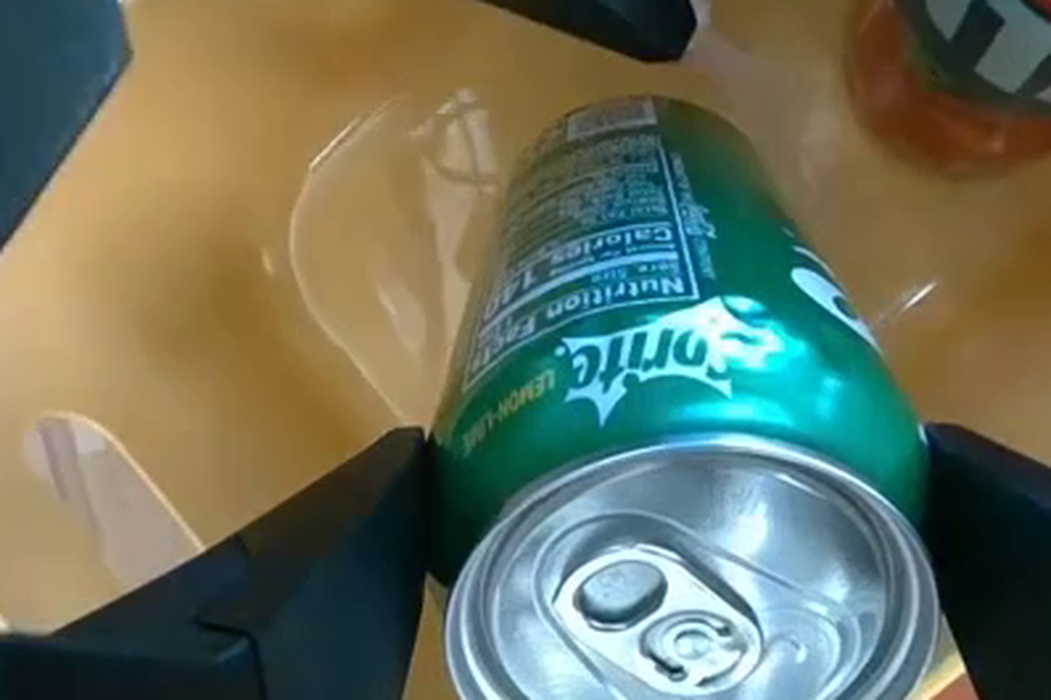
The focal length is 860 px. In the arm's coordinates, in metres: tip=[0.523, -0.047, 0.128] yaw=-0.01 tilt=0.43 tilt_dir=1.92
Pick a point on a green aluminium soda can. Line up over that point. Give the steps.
Green aluminium soda can: pixel (669, 553)
Going straight down, the gripper lands at: (683, 461)
Offset right in the picture: about 0.000 m
Offset up in the picture: about -0.006 m
Picture right, in the arm's axes = (cos(yaw), sin(yaw)) = (cos(-0.01), sin(-0.01)) = (1.000, -0.010)
Picture up, in the arm's axes = (-sin(yaw), cos(yaw)) = (0.010, 1.000)
Move = offset right * picture right + offset up * picture up = 0.000 * (1.000, -0.010) + (-0.006) * (0.010, 1.000) = (0.000, -0.006) m
New position = tip + move = (0.523, -0.047) + (0.000, -0.006) = (0.523, -0.053) m
Distance to move = sqrt(0.000^2 + (-0.006)^2) = 0.006 m
Already lined up (within 0.02 m)? 0.006 < 0.02, so yes
